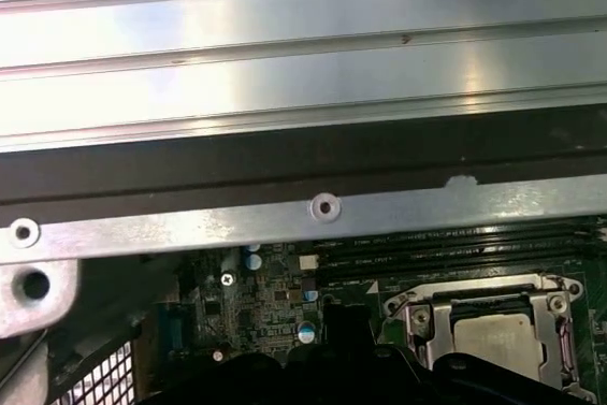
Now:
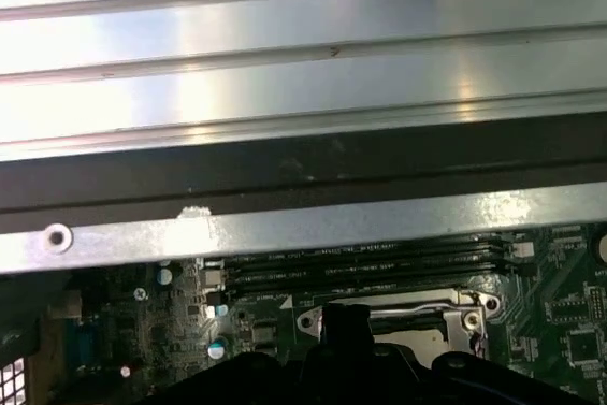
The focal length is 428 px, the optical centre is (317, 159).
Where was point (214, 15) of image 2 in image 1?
[286, 2]
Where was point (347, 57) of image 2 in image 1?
[418, 45]
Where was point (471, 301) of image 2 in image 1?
[555, 285]
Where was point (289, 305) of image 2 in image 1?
[375, 290]
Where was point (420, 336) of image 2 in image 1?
[507, 321]
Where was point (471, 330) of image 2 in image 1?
[556, 314]
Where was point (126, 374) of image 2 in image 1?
[218, 358]
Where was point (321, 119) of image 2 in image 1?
[395, 107]
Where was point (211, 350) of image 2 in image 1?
[301, 335]
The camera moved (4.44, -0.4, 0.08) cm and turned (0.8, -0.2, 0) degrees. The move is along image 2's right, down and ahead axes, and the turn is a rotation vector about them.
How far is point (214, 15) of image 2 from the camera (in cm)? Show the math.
Match in image 1: (286, 2)
Lens distortion: small
Corrected for the turn = (286, 2) rotated by (-0.8, 0.2, 0) degrees = (288, 9)
Shift in x = 288 − 214 = 74 px
Pixels from centre = 288 − 317 = -29 px
Depth = (focal length × move right − pixels from centre × move ahead) ÷ shift = (428 × 4.44 − (-29) × 0.08) ÷ 74 = (1900.32 − (-2.32)) ÷ 74 = 1902.64 ÷ 74 = 25.7 cm
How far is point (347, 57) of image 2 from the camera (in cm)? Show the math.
Match in image 1: (418, 45)
Lens distortion: small
Corrected for the turn = (418, 45) rotated by (-0.8, 0.2, 0) degrees = (419, 51)
Shift in x = 419 − 347 = 72 px
Pixels from centre = 419 − 317 = 102 px
Depth = (focal length × move right − pixels from centre × move ahead) ÷ shift = (428 × 4.44 − 102 × 0.08) ÷ 72 = (1900.32 − 8.16) ÷ 72 = 1892.16 ÷ 72 = 26.3 cm
